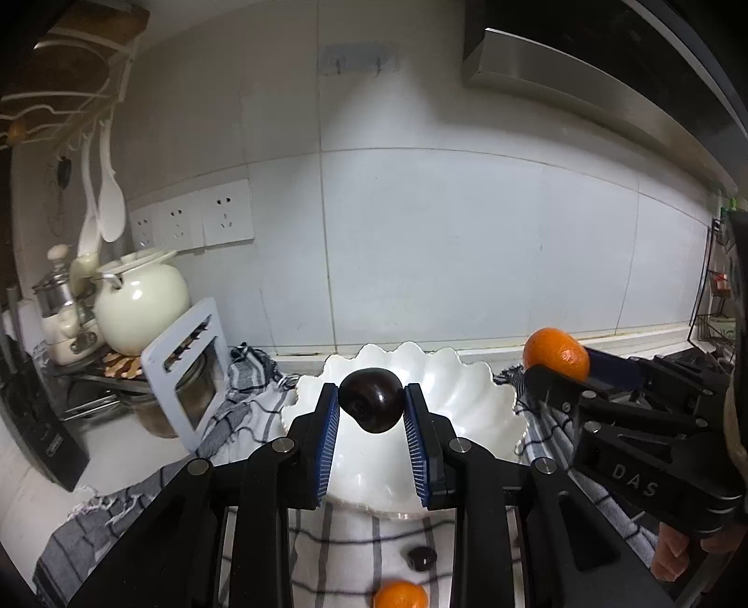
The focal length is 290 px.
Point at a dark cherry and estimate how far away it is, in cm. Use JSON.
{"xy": [372, 395], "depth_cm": 11.4}
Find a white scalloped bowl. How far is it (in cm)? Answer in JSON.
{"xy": [372, 474], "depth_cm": 29.8}
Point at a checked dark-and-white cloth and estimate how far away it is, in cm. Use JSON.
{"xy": [344, 552], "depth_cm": 21.2}
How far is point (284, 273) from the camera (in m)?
0.416
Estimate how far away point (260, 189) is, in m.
0.361
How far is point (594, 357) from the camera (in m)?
0.142
